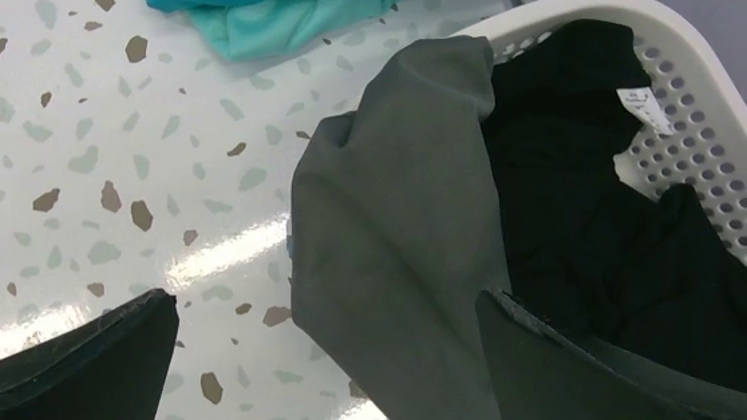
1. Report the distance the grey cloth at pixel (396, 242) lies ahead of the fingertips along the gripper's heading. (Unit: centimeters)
6.9 centimeters or so.
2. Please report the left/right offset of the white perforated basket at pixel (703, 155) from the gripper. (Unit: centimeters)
Close to 22.9 centimeters to the right.
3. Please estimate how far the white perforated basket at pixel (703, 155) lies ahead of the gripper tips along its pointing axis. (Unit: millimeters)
Something like 160 millimeters.
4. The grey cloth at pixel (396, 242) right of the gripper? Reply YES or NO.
YES
